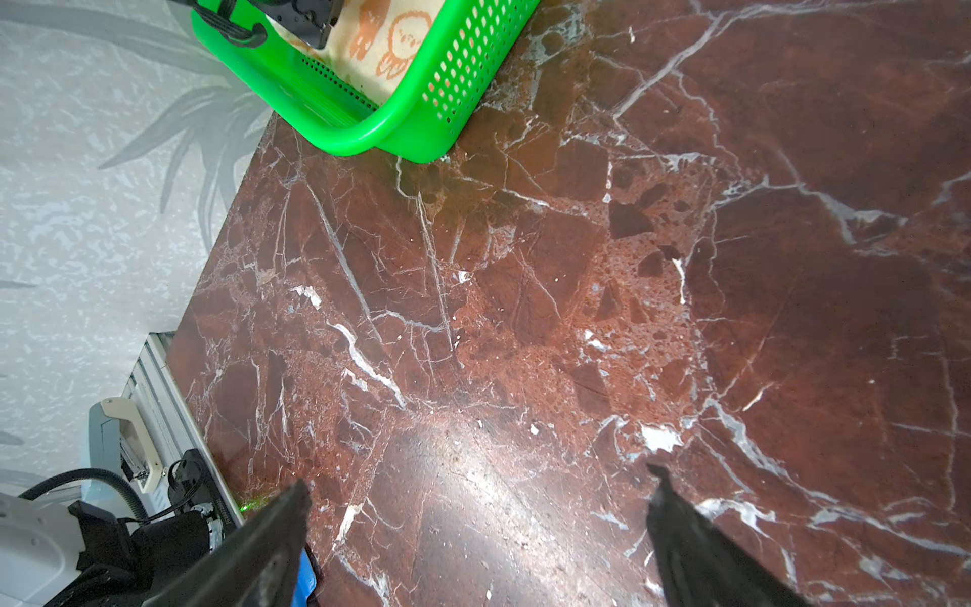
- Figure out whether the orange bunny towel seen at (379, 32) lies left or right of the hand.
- left
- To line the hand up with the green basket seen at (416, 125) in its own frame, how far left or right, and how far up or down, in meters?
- 0.038 m left; 0.085 m up
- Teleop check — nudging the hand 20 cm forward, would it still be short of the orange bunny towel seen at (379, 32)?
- yes
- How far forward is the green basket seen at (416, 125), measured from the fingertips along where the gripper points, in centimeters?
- about 21.6 cm
